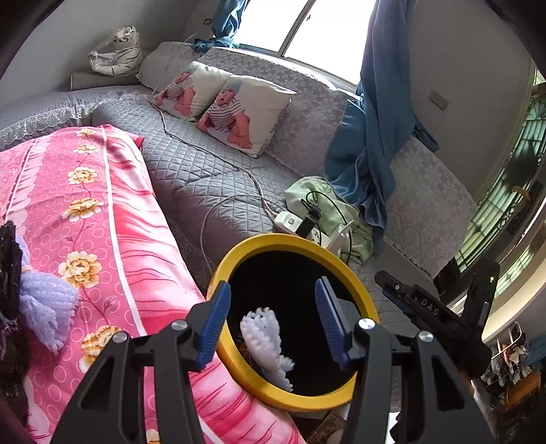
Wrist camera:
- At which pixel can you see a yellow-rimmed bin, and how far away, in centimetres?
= [300, 244], 35.5 centimeters
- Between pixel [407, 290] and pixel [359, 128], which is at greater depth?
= pixel [359, 128]
